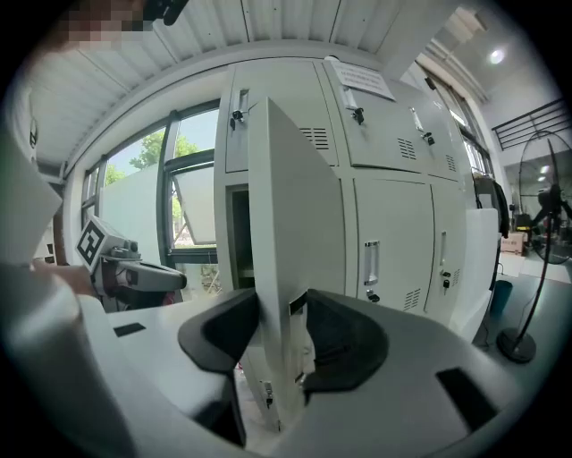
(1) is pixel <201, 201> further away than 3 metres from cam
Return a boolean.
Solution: false
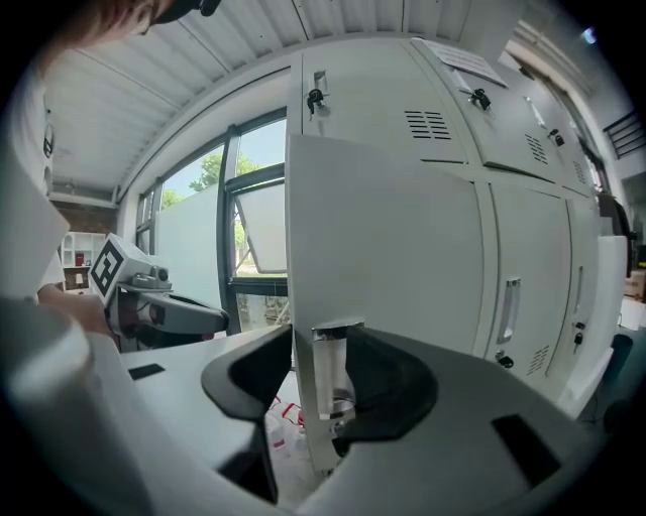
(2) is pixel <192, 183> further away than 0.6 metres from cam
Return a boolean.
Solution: true
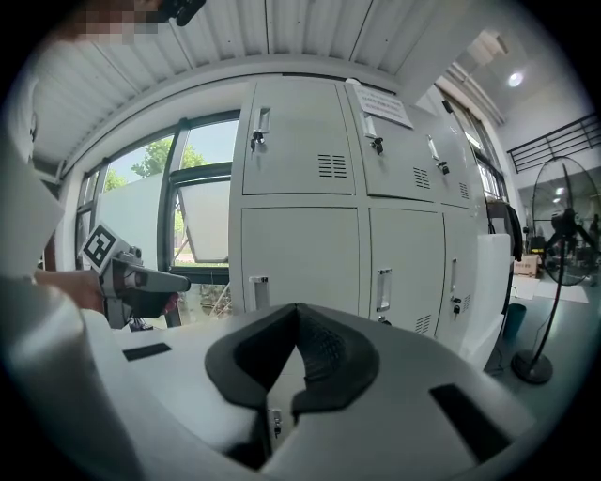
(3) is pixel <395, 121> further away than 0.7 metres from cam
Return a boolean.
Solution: false
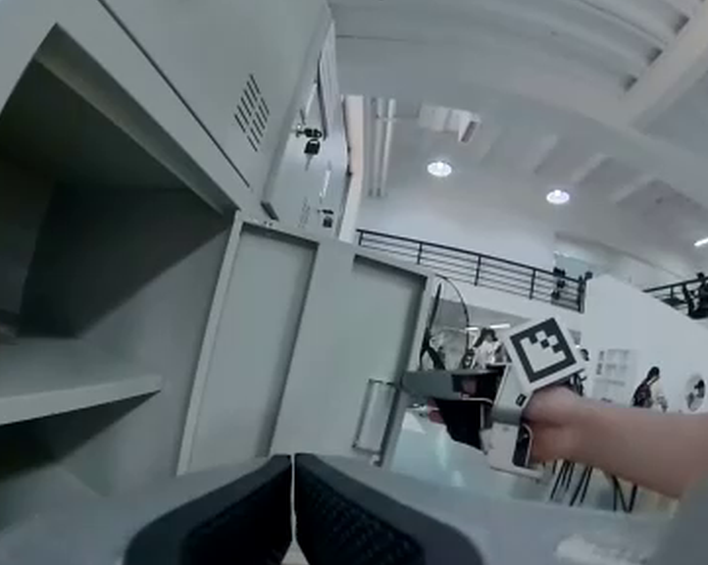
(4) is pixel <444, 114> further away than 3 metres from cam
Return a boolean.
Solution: true
